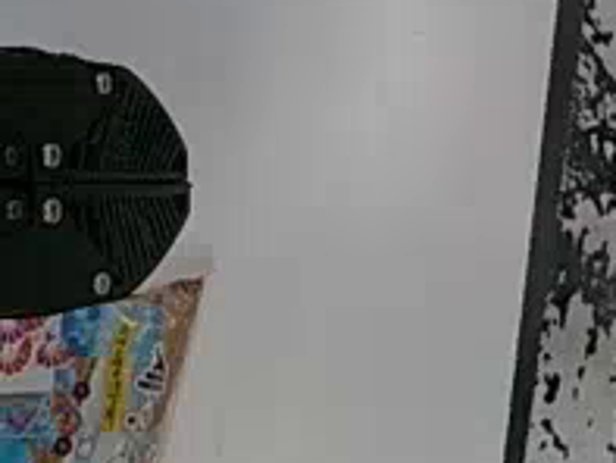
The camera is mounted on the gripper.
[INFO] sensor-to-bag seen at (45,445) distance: 25.5 centimetres
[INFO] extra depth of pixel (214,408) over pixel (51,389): 9.0 centimetres
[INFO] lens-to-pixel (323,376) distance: 38.3 centimetres
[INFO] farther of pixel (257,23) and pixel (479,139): pixel (479,139)
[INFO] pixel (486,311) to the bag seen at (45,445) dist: 29.3 centimetres
